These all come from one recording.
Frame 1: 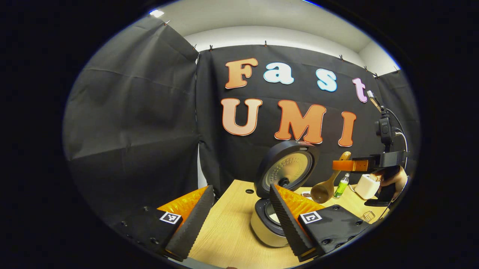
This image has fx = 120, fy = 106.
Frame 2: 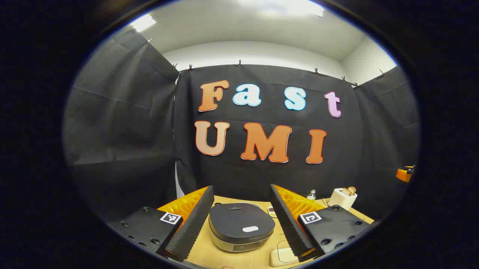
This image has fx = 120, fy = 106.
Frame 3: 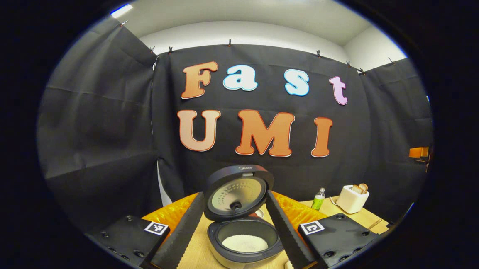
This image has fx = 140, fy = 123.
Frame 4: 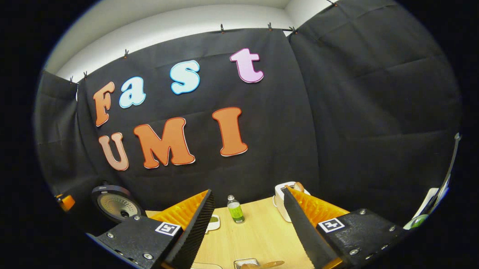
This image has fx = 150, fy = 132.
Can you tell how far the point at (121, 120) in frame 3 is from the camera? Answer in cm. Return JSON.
{"value_cm": 56}
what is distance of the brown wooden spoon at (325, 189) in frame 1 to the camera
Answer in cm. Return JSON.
{"value_cm": 26}
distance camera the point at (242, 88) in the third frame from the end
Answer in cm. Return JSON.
{"value_cm": 97}
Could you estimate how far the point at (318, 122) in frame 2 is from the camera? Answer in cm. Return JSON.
{"value_cm": 85}
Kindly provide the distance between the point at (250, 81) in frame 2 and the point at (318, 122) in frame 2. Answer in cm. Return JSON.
{"value_cm": 72}
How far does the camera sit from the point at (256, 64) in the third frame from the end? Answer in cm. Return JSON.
{"value_cm": 99}
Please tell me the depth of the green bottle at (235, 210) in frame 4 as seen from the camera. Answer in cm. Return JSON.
{"value_cm": 61}
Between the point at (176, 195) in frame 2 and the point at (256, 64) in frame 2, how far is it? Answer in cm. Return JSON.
{"value_cm": 175}
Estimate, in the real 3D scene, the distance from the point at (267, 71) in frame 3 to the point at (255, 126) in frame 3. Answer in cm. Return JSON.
{"value_cm": 48}
